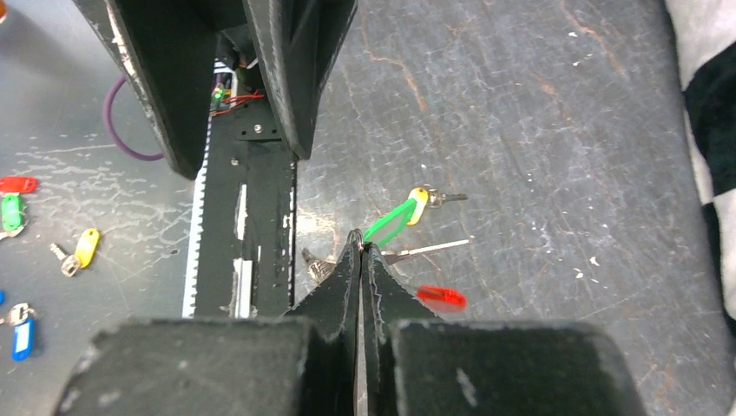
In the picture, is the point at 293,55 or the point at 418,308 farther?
the point at 293,55

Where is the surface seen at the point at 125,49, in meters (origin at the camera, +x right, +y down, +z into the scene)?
(-0.082, -0.054, 0.126)

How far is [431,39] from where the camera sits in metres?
0.524

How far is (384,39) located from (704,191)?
44.2 centimetres

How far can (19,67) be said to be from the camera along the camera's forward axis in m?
0.539

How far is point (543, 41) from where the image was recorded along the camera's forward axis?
0.514 metres

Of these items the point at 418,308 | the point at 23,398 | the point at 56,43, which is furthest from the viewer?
the point at 56,43

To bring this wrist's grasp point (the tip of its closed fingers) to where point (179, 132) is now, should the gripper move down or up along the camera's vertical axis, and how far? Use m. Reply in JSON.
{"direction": "up", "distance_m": 0.046}

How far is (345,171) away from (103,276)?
32.1cm

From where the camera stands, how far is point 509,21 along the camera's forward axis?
526 millimetres

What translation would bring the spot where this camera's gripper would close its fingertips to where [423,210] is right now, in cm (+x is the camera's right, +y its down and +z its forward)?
(7.2, -1.6, 30.9)

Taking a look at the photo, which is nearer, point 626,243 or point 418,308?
point 418,308

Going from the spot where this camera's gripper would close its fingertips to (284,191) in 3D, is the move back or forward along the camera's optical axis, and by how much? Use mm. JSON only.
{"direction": "forward", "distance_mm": 321}

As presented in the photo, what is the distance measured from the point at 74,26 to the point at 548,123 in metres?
0.693

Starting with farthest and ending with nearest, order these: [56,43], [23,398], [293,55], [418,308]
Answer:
[56,43], [23,398], [293,55], [418,308]

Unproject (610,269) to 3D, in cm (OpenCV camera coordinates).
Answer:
(28.2, 7.0, 42.9)

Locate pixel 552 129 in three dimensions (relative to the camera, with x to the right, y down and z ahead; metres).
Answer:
(0.239, -0.102, 0.479)

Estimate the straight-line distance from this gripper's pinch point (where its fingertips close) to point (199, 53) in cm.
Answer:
11.1

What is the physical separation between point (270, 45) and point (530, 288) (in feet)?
1.333

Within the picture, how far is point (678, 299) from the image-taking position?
0.417 m

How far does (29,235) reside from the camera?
469mm

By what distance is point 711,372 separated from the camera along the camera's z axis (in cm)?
39.7

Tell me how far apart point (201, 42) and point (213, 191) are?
33.4 centimetres

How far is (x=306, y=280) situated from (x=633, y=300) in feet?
1.221

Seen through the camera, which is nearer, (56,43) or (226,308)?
(226,308)

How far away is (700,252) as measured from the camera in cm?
43.0

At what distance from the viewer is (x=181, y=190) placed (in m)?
0.476
